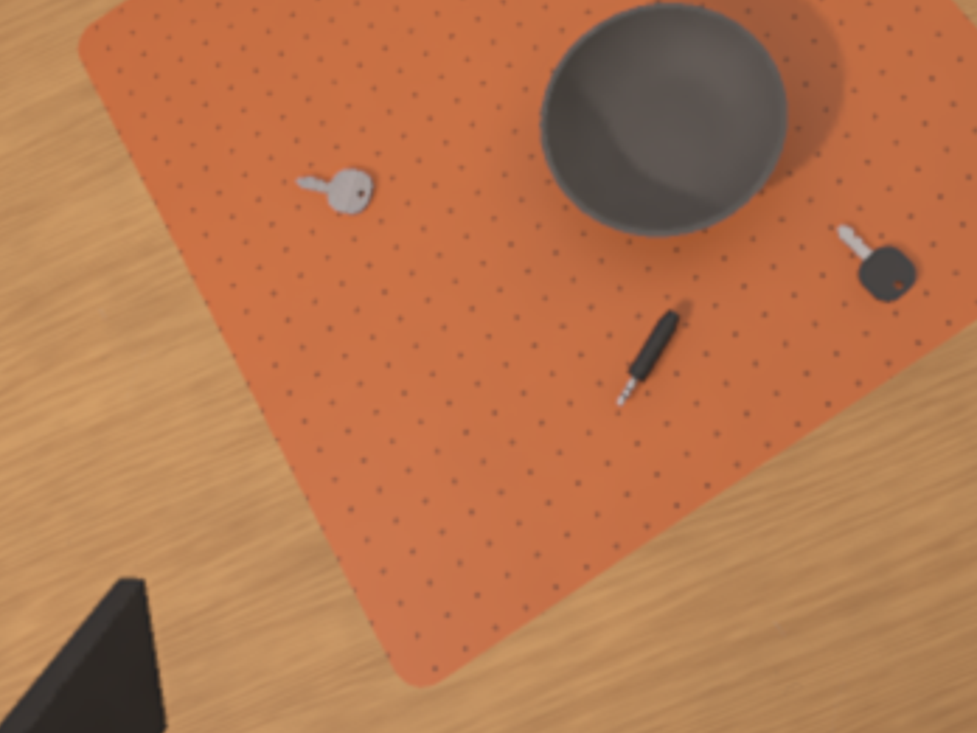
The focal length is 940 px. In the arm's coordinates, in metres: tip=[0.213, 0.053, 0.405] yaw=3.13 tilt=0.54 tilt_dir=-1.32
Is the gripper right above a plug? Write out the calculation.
Plug: at (649, 352)
Going straight down, the gripper lands at: (721, 517)
Gap right in the picture ≈ -0.031 m
Gap up in the picture ≈ 0.072 m
Picture right, in the arm's axes = (cos(yaw), sin(yaw)) = (cos(3.13), sin(3.13)) = (-1.000, 0.012)
Picture up, in the arm's axes = (-sin(yaw), cos(yaw)) = (-0.012, -1.000)
Move = gap right · picture right + gap up · picture up = -0.031 · (-1.000, 0.012) + 0.072 · (-0.012, -1.000) = (0.030, -0.072) m
Target = tip + move = (0.213, 0.053) + (0.030, -0.072) = (0.243, -0.019) m
Distance to move = √(0.030² + (-0.072)²) = 0.078 m
Lined up (within 0.02 m)? 0.078 ≥ 0.02, so no
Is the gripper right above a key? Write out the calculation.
Key: at (882, 268)
Going straight down, the gripper lands at: (721, 517)
Gap right in the picture ≈ 0.075 m
Gap up in the picture ≈ 0.110 m
Picture right, in the arm's axes = (cos(yaw), sin(yaw)) = (cos(3.13), sin(3.13)) = (-1.000, 0.012)
Picture up, in the arm's axes = (-sin(yaw), cos(yaw)) = (-0.012, -1.000)
Move = gap right · picture right + gap up · picture up = 0.075 · (-1.000, 0.012) + 0.110 · (-0.012, -1.000) = (-0.076, -0.109) m
Target = tip + move = (0.213, 0.053) + (-0.076, -0.109) = (0.137, -0.056) m
Distance to move = √((-0.076)² + (-0.109)²) = 0.133 m
Lined up (within 0.02 m)? 0.133 ≥ 0.02, so no
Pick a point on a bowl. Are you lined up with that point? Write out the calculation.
Bowl: at (663, 119)
Going straight down, the gripper lands at: (721, 517)
Gap right in the picture ≈ -0.025 m
Gap up in the picture ≈ 0.186 m
Picture right, in the arm's axes = (cos(yaw), sin(yaw)) = (cos(3.13), sin(3.13)) = (-1.000, 0.012)
Picture up, in the arm's axes = (-sin(yaw), cos(yaw)) = (-0.012, -1.000)
Move = gap right · picture right + gap up · picture up = -0.025 · (-1.000, 0.012) + 0.186 · (-0.012, -1.000) = (0.023, -0.186) m
Target = tip + move = (0.213, 0.053) + (0.023, -0.186) = (0.236, -0.133) m
Distance to move = √(0.023² + (-0.186)²) = 0.187 m
Lined up (within 0.02 m)? 0.187 ≥ 0.02, so no
